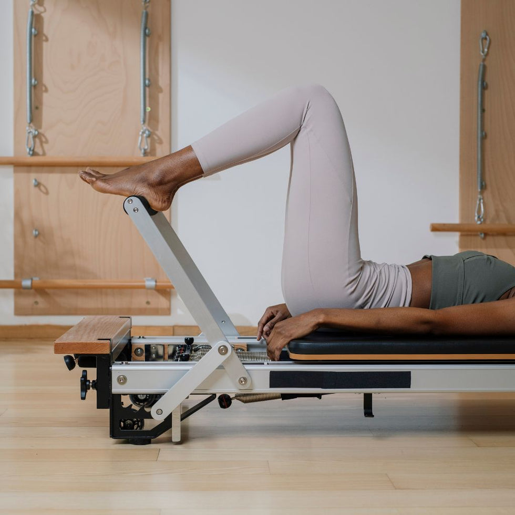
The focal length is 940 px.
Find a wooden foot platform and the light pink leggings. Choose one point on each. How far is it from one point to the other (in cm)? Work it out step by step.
Wooden foot platform: at (93, 335), depth ≈ 234.4 cm
Light pink leggings: at (311, 201), depth ≈ 229.2 cm
Gap across the image ≈ 63.7 cm
Depth gap = 234.4 − 229.2 = 5.2 cm
Distance = √(gap across the image² + depth gap²) = √(63.7² + 5.2²) = 63.9 cm
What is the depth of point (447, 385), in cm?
229.9
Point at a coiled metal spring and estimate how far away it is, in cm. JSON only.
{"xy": [239, 352], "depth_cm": 261.4}
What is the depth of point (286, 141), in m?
2.293
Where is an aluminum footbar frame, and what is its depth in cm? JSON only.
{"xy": [193, 302], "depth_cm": 225.9}
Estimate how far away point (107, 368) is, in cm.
229.3
